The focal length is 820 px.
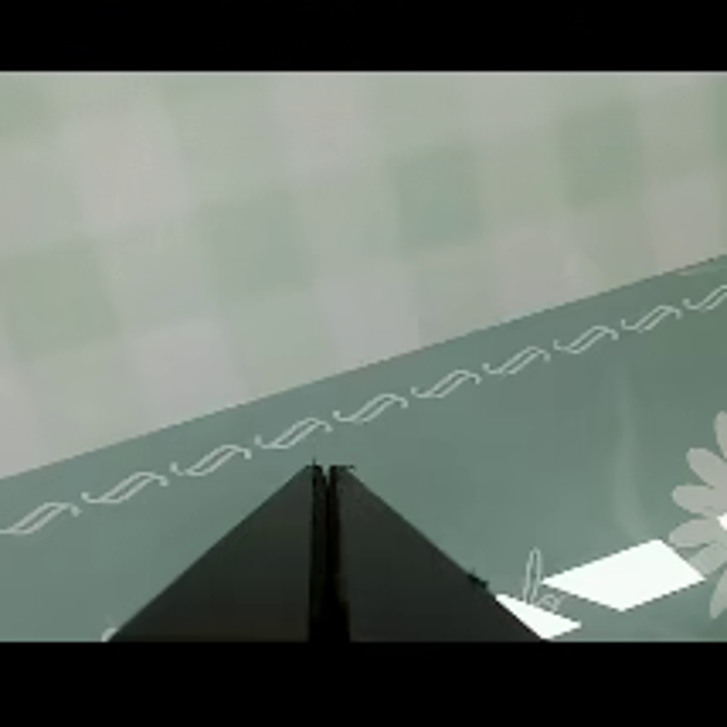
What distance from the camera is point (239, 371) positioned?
322 mm

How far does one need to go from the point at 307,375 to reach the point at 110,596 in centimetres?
11.6

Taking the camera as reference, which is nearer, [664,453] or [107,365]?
[107,365]

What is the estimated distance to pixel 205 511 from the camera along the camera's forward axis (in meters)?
0.32

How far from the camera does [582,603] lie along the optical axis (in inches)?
15.27

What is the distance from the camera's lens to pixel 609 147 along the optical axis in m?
0.36

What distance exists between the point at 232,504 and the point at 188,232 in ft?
0.36

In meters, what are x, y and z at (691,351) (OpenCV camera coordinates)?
(0.154, -0.006, 0.389)

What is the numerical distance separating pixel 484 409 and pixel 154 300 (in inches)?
5.82

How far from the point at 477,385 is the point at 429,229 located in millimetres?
71

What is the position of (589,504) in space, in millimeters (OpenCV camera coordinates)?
(105, 66, 382)

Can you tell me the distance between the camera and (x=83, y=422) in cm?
30.5

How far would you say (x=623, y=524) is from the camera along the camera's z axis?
15.35 inches

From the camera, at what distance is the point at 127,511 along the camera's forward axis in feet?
1.03

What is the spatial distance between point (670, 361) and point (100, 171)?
10.45 inches

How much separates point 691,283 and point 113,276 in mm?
259

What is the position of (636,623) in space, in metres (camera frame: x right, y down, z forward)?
(0.133, 0.127, 0.400)

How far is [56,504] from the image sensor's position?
12.01 inches

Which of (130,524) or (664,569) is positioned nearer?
(130,524)

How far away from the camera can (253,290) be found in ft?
1.05
